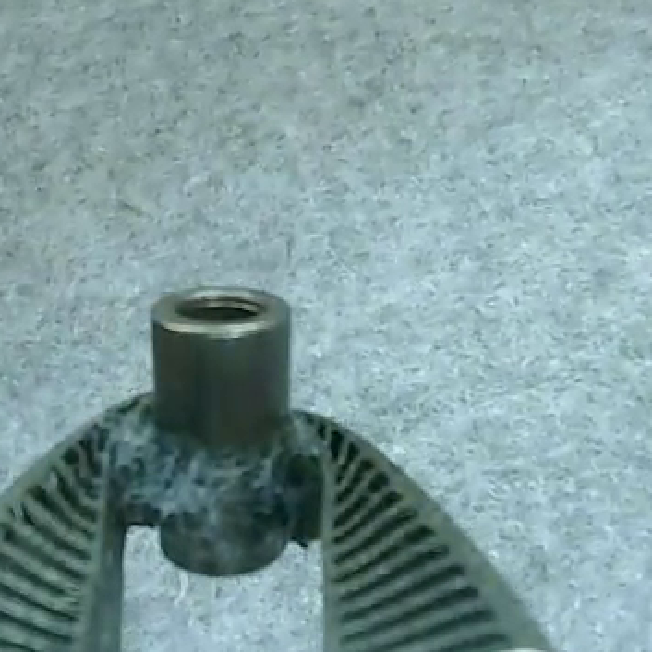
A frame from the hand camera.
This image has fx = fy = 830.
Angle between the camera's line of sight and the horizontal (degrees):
67
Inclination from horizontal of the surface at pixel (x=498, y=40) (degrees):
0
